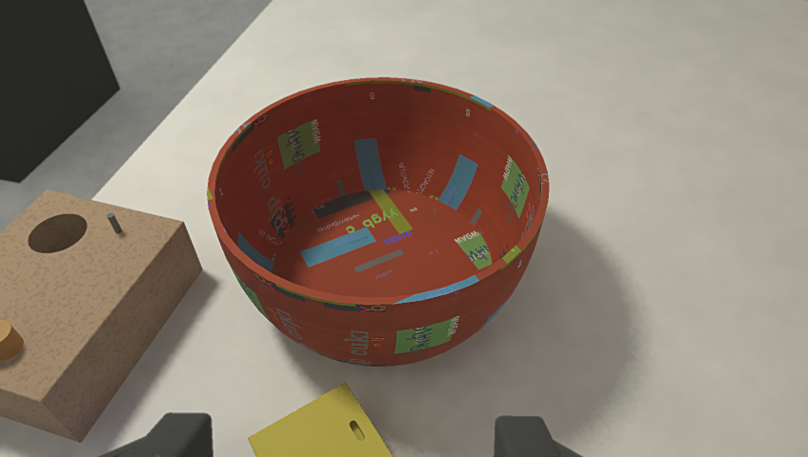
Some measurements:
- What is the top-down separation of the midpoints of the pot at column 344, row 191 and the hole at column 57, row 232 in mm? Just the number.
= 204
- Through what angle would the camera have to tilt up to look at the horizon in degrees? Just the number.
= 46
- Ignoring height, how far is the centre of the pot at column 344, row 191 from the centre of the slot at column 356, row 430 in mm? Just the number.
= 129
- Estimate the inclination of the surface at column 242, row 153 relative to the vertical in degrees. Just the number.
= 1
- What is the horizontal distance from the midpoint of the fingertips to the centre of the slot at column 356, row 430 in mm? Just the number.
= 82
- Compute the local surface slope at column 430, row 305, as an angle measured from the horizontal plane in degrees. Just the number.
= 90
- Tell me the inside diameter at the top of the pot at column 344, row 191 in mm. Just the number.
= 188
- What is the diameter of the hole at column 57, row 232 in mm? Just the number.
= 35
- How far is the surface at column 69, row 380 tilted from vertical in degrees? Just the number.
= 0
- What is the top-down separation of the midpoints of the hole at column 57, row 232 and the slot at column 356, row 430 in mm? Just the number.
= 228
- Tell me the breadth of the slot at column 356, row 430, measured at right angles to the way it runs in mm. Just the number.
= 4
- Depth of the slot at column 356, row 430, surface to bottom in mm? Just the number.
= 5
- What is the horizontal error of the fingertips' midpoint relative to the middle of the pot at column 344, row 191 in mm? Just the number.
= 210
